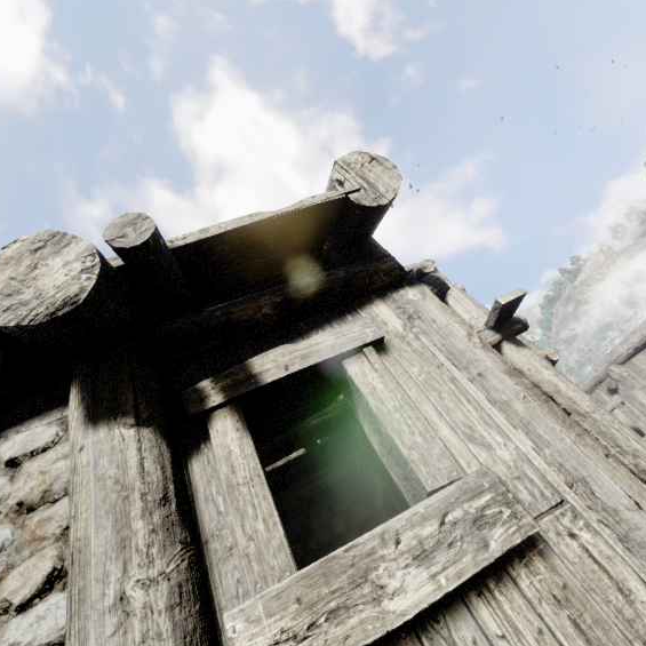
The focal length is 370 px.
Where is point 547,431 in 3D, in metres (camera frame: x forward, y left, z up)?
(2.02, -1.21, -0.58)

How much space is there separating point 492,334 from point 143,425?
199 inches

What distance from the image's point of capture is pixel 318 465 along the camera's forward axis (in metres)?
5.43

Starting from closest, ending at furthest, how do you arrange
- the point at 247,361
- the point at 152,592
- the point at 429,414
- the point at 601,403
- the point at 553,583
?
1. the point at 152,592
2. the point at 553,583
3. the point at 429,414
4. the point at 247,361
5. the point at 601,403

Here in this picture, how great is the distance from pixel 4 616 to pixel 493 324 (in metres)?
5.71

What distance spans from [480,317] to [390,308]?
3.72 m

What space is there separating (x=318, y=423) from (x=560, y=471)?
10.3 ft

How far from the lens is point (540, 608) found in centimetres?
158

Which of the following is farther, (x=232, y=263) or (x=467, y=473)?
(x=232, y=263)

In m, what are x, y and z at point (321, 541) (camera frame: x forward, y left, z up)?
(5.93, 0.02, -3.43)

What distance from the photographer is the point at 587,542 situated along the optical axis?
68.2 inches

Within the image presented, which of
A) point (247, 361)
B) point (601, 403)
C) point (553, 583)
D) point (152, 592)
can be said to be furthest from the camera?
point (601, 403)

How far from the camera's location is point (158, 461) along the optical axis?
190cm

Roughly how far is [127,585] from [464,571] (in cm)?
137

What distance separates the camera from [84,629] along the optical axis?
141 cm

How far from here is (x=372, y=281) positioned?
2919 millimetres

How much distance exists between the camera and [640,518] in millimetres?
1715

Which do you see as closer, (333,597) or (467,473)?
(333,597)

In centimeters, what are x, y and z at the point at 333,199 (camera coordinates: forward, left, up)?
(263, -7, 90)

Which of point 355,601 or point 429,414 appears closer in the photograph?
point 355,601

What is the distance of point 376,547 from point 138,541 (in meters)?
1.03

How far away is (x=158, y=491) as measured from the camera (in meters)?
1.78

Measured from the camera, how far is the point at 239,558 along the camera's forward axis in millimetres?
1761
